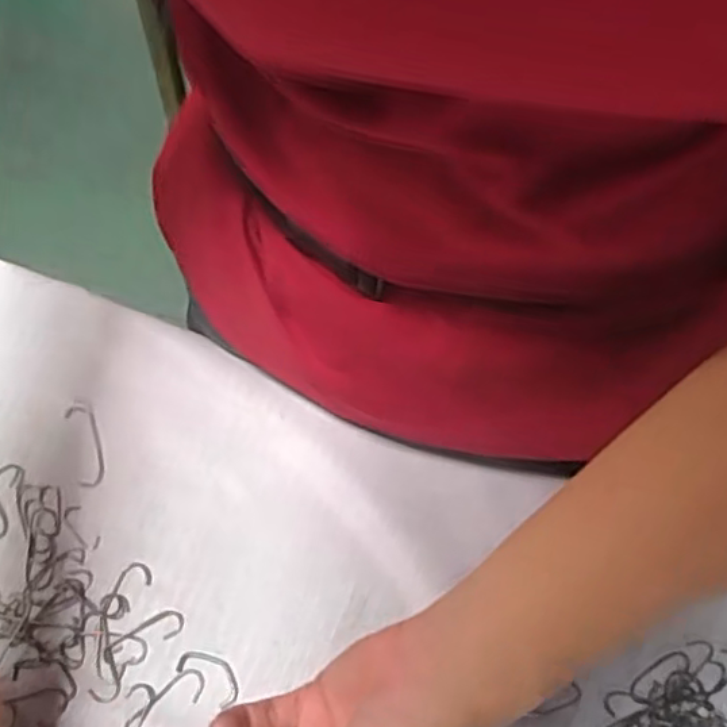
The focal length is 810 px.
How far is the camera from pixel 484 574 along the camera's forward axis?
29.0 centimetres

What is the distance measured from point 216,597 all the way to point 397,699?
0.451 ft

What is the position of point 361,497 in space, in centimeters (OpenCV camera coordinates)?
(-0.1, 7.0, 40.7)

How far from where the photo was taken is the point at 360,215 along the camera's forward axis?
291 mm

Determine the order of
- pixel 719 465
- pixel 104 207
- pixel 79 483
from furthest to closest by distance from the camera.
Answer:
pixel 104 207, pixel 79 483, pixel 719 465

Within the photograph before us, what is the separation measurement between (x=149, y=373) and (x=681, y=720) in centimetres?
31.6

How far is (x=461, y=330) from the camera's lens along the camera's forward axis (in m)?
0.342

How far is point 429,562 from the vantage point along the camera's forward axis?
0.396m

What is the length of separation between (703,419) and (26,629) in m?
0.311

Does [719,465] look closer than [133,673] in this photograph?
Yes

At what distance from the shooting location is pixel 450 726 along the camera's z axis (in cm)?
26.2

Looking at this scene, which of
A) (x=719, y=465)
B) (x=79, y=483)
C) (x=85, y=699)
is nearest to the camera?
(x=719, y=465)

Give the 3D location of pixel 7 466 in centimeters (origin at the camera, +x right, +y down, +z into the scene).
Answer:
(-18.5, 5.4, 40.7)

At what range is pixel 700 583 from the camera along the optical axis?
252 millimetres

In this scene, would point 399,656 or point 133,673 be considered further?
point 133,673

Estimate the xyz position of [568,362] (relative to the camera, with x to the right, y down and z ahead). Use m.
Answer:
(0.085, 0.002, 0.350)

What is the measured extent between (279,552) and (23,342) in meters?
0.183

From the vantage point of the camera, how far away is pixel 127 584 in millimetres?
382

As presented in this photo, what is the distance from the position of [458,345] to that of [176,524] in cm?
16.8

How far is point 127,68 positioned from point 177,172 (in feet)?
3.850

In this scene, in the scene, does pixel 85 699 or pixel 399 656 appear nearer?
pixel 399 656

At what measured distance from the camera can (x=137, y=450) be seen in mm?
416

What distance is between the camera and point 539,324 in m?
0.343
